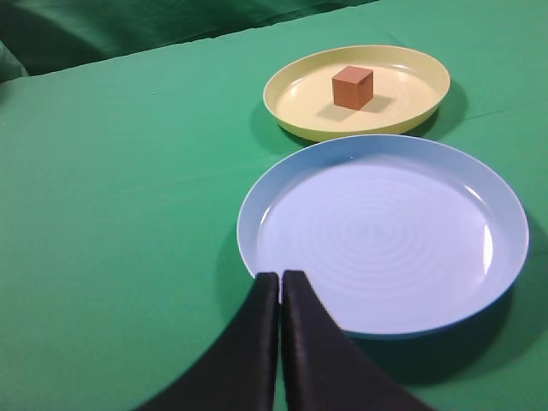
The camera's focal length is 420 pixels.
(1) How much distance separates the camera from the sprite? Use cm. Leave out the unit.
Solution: Not in frame.
(2) Say how far pixel (x=216, y=96) is from the cube block at (x=353, y=86). Use cm. Leave out the unit.
Solution: 18.6
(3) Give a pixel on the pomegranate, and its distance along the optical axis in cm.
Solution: Can't see any pomegranate.
(4) Point to a yellow plate, then give the depth in cm.
Solution: (x=291, y=103), 48.9 cm
(5) Pick the farther one: pixel (x=330, y=53) or pixel (x=218, y=210).
Solution: pixel (x=330, y=53)
(6) distance from pixel (x=537, y=79) to pixel (x=110, y=215)? Use cm. Leave out the unit.
Solution: 46.0
